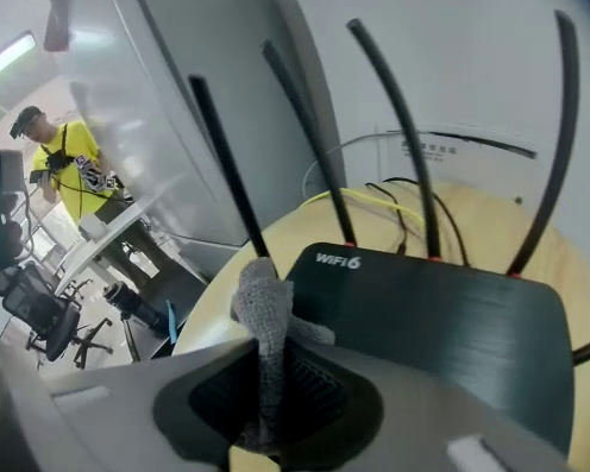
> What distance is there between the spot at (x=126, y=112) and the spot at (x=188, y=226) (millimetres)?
~291 mm
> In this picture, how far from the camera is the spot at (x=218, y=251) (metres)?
~0.409 m
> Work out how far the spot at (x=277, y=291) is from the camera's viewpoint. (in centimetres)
~10.5 cm
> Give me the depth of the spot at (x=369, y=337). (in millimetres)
~107 mm
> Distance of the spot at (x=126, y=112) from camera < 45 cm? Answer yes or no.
yes
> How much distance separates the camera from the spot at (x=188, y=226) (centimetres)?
~40.9 cm
